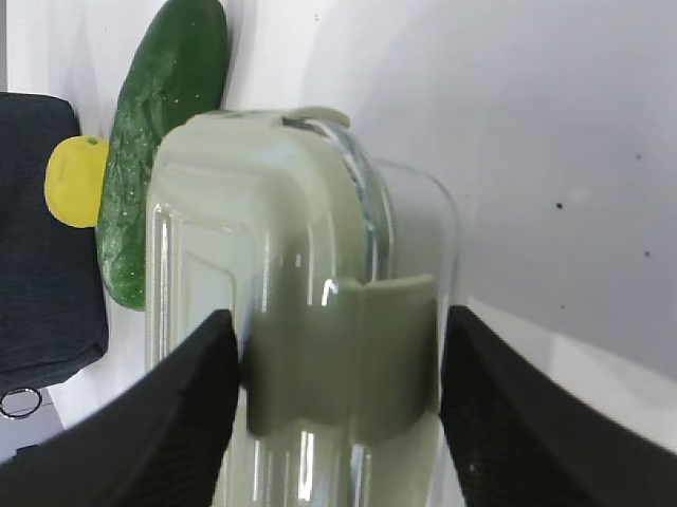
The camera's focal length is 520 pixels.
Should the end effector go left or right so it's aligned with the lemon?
left
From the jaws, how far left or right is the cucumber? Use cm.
left: 7.0cm
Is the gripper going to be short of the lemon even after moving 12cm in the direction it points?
yes
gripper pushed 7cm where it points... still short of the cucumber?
yes
